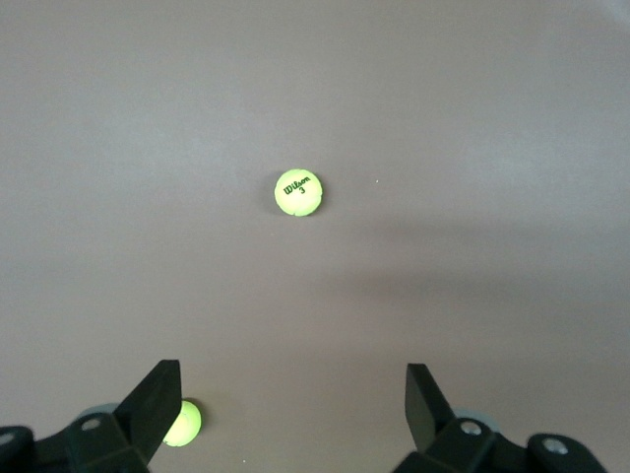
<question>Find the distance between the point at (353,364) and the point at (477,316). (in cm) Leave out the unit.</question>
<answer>22</answer>
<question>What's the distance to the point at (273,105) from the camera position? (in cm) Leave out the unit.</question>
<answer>58</answer>
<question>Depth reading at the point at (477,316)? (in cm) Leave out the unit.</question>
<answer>63</answer>
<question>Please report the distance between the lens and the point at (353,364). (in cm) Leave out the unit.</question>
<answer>64</answer>
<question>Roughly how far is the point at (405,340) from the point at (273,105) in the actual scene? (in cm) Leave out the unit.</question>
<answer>43</answer>
